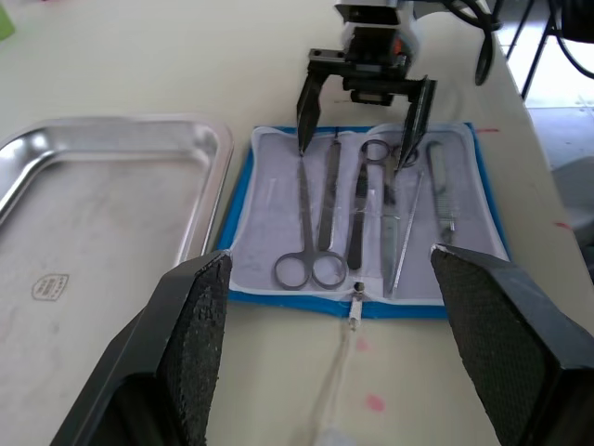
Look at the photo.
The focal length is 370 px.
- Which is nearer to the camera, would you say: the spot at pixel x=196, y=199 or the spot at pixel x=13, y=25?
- the spot at pixel x=196, y=199
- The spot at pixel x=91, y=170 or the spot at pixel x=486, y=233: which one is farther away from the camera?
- the spot at pixel x=91, y=170
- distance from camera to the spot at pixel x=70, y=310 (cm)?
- 23.3 cm
